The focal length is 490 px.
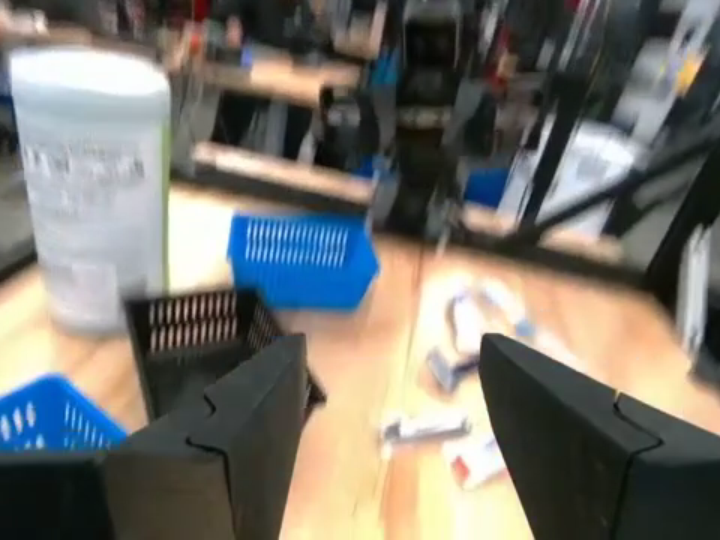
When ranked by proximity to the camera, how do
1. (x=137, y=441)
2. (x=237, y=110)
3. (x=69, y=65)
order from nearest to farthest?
(x=137, y=441) < (x=69, y=65) < (x=237, y=110)

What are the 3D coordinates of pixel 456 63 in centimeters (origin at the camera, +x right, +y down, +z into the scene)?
(7.8, -16.6, 39.3)

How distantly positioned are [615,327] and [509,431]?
0.58 meters

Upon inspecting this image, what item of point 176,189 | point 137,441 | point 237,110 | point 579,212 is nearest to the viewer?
point 137,441

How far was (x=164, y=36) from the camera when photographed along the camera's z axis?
2.13 m

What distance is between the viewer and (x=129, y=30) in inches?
88.64

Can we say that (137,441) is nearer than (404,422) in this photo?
Yes

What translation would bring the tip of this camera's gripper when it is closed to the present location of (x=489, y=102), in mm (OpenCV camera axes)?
(92, -149, 267)

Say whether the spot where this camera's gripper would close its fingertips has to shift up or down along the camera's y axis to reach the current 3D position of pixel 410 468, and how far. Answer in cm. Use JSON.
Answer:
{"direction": "down", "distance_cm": 12.7}

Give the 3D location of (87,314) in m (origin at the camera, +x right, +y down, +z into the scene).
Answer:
(-0.227, 0.037, 0.399)

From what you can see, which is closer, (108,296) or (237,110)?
(108,296)

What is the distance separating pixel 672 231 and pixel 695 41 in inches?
121.34

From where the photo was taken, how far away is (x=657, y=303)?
674mm

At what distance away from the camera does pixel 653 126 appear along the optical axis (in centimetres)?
313.5

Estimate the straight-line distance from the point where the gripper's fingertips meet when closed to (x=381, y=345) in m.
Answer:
0.37

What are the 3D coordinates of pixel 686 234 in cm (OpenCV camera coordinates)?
(42.8, -4.6, 64.0)

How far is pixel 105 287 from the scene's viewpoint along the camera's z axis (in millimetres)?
391

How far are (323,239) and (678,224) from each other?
18.34 inches

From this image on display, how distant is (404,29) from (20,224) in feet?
7.70

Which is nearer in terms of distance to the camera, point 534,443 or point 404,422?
point 534,443

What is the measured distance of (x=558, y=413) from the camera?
73 millimetres

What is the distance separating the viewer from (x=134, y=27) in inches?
89.57

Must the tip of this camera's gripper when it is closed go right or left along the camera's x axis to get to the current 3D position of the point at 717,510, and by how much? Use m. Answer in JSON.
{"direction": "right", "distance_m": 0.025}

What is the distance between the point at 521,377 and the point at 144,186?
1.164ft

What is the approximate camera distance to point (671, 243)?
0.65m

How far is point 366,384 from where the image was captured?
42.7 cm

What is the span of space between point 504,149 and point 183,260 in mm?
362
